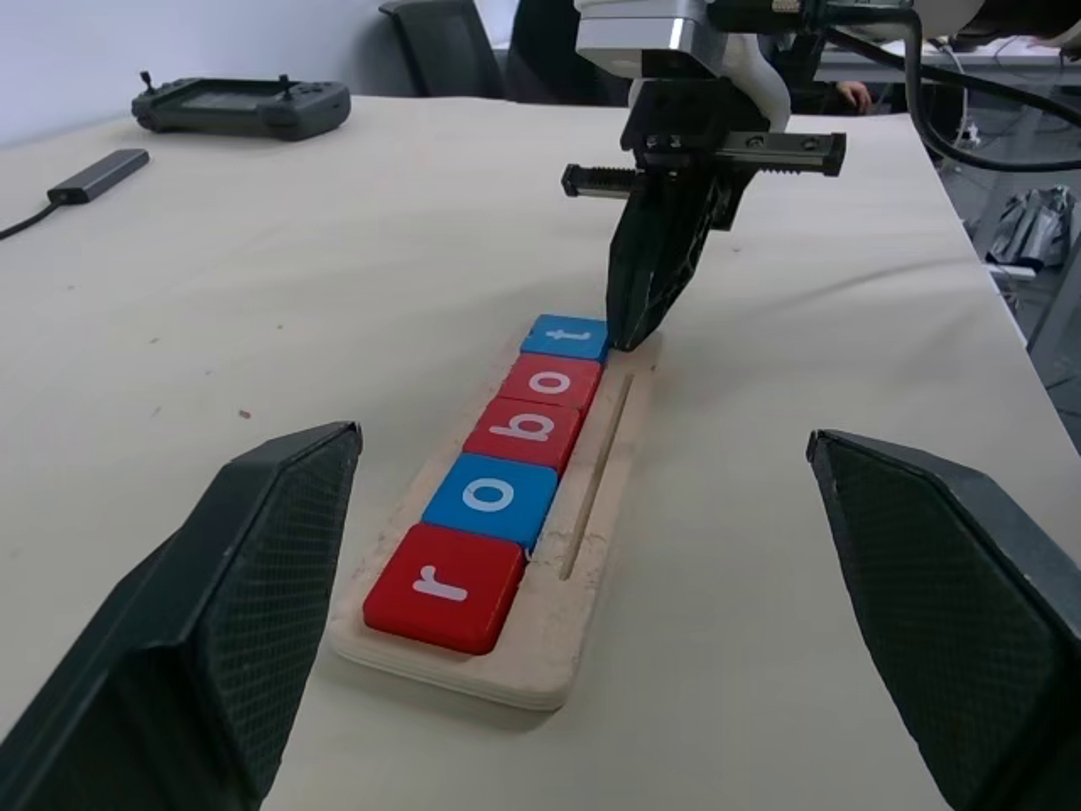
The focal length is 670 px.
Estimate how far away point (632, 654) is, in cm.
16.8
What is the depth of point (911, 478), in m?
0.075
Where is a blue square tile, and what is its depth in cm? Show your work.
Location: (490, 497)
Edges: (443, 483), (547, 512)
Apparent size = √((547 - 443)² + (512 - 483)²) = 108 px
Physical size ≈ 3.2 cm
Depth = focal length × physical size / apparent size = 670 × 3.2 / 108 = 19.9 cm
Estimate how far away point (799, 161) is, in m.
0.242
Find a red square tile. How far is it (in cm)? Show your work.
Location: (445, 592)
Edges: (383, 569), (510, 603)
Apparent size = √((510 - 383)² + (603 - 569)²) = 131 px
Physical size ≈ 3.4 cm
Depth = focal length × physical size / apparent size = 670 × 3.4 / 131 = 17.4 cm
